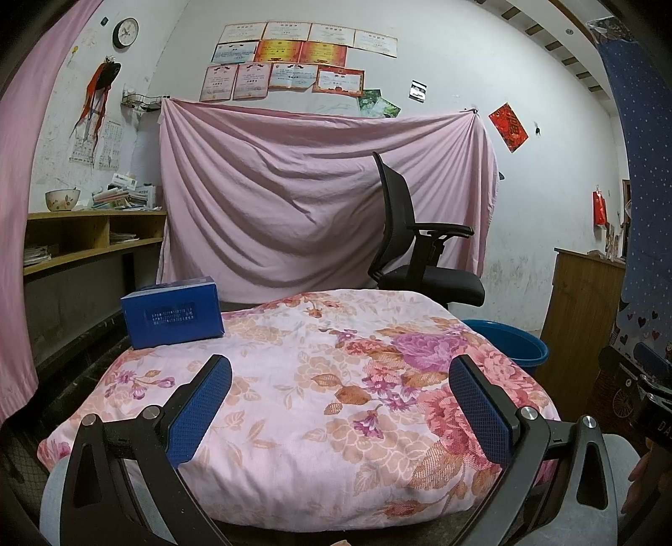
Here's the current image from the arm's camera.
Question: Checking: how far is the floral quilt located at column 319, row 379 from my camera right now? [cm]
Answer: 28.2 cm.

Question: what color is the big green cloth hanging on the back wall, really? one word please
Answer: pink

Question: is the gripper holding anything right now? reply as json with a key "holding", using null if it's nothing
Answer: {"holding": null}

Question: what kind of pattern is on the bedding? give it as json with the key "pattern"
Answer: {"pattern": "floral"}

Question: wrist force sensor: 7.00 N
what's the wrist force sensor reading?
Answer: it reads 7.00 N

